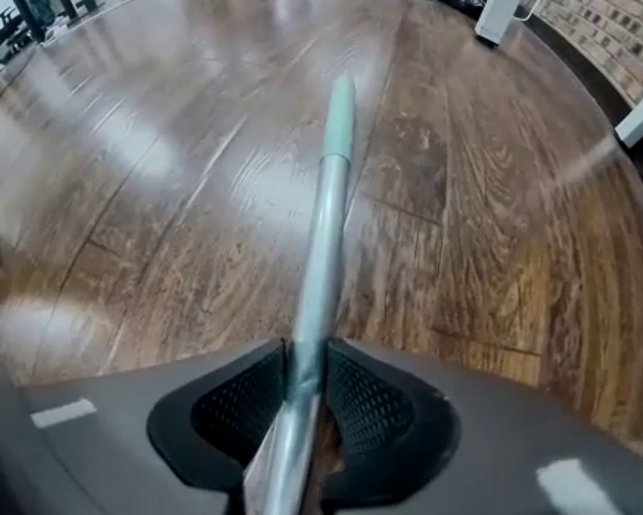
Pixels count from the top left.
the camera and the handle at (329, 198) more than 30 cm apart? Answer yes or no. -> No.
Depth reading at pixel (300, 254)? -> About 12.6 cm.
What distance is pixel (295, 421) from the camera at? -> About 11.4 cm.
